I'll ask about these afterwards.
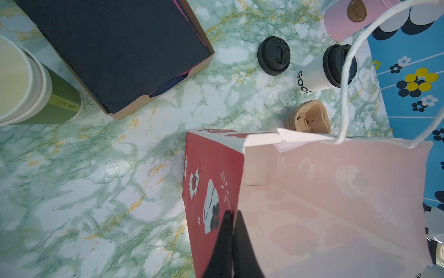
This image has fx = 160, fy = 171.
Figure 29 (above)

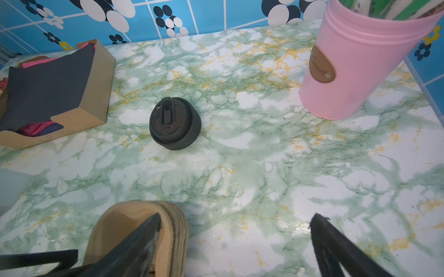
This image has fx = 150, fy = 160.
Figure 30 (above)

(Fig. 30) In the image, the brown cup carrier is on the left.
